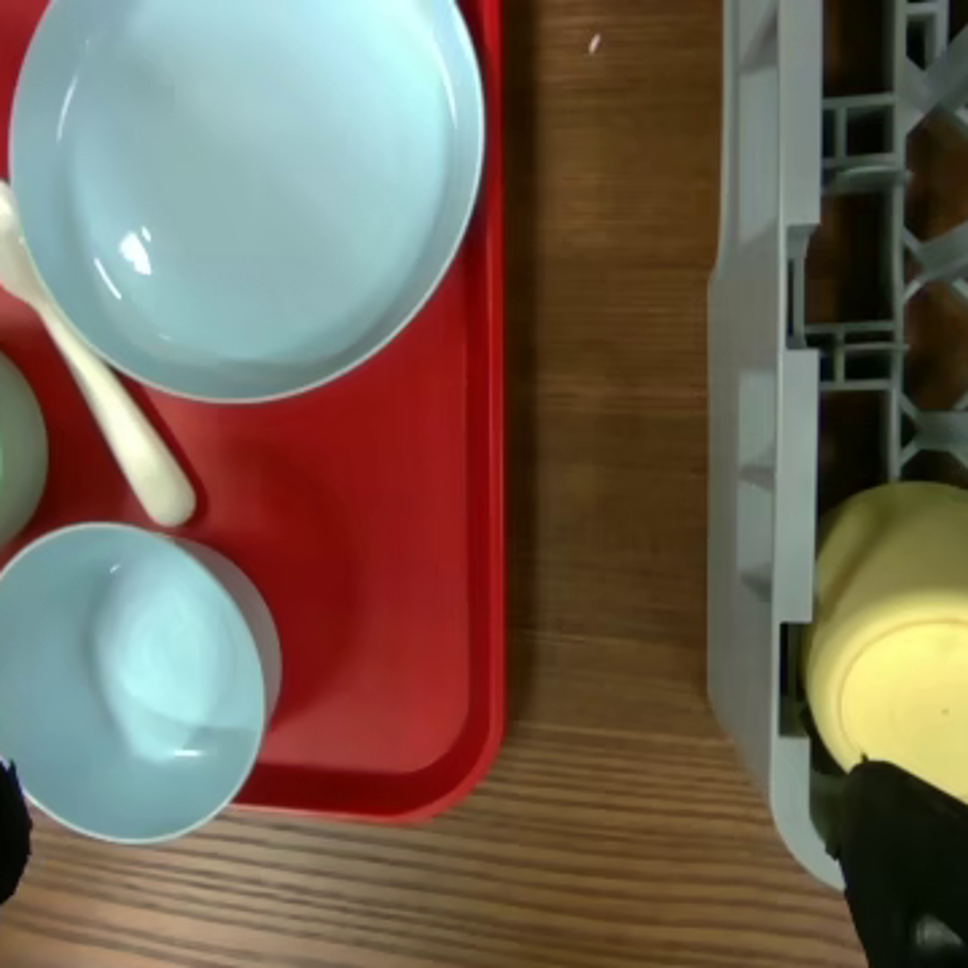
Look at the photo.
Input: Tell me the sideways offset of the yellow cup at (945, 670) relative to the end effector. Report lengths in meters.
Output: 0.118 right
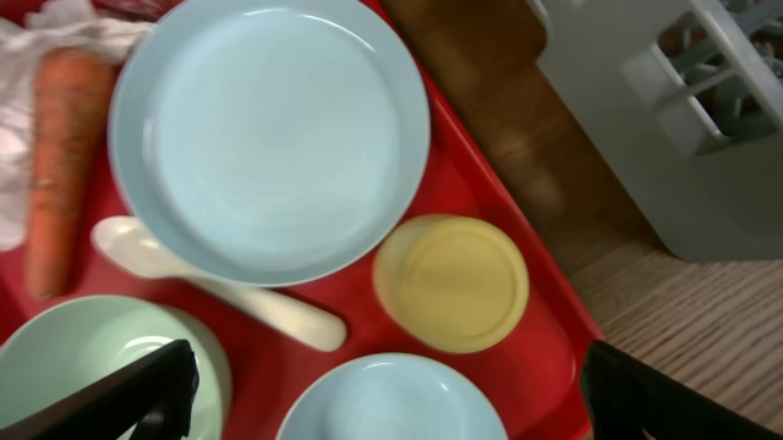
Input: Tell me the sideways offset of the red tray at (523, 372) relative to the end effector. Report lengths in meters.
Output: 0.082 right
